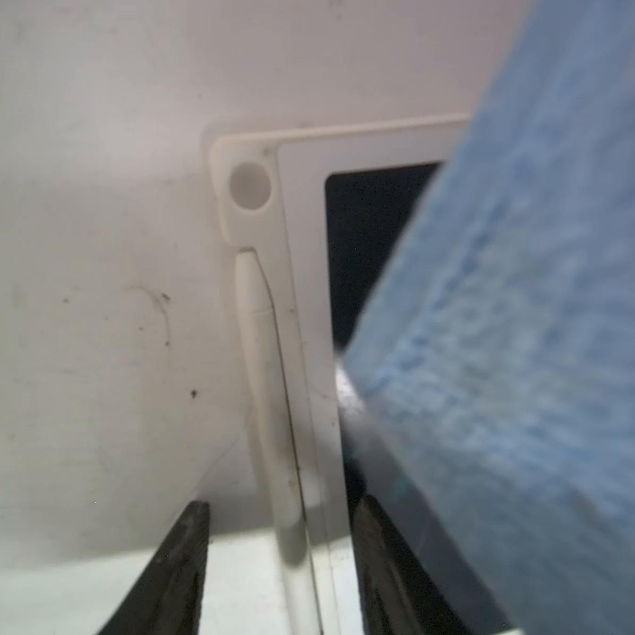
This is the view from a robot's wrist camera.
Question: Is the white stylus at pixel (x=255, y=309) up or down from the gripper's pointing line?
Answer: Up.

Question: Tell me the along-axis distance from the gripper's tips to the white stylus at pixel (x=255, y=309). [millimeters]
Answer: 9 mm.

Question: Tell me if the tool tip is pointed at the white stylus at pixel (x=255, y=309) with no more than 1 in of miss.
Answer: Nope.

